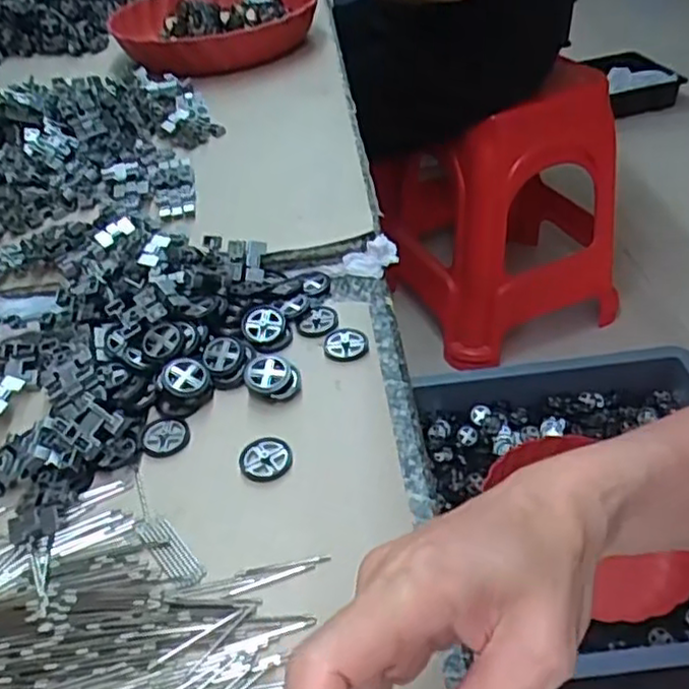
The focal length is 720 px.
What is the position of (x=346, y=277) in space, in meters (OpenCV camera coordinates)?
(0.001, -0.047, 0.507)

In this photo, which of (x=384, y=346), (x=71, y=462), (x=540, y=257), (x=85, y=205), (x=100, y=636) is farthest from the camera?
(x=540, y=257)

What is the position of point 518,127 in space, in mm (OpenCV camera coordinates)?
(275, -342, 1134)

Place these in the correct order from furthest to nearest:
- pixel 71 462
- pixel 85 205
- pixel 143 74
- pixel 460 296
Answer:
pixel 460 296 → pixel 143 74 → pixel 85 205 → pixel 71 462

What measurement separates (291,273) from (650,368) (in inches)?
24.65

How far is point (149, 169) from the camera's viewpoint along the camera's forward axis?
1.950 feet

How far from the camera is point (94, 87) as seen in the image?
0.653 metres

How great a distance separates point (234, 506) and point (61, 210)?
1.072 feet

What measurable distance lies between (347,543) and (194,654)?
0.083 m

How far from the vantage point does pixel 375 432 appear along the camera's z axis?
397mm

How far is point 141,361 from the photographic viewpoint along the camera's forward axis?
16.87 inches

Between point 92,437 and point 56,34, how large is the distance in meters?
0.724

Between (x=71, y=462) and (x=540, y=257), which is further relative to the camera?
(x=540, y=257)

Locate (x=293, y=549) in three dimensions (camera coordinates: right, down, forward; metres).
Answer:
(-0.024, 0.097, 0.340)

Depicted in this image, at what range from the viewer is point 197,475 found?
0.383m

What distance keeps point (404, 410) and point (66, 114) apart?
44.6 cm

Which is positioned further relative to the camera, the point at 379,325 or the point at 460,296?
the point at 460,296

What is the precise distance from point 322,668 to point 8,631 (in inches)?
7.78

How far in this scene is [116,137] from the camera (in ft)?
2.089

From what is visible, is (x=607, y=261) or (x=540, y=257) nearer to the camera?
(x=607, y=261)

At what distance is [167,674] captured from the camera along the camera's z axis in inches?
11.80

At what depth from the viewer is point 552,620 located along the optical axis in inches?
8.29

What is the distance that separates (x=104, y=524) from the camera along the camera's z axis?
36.0 centimetres
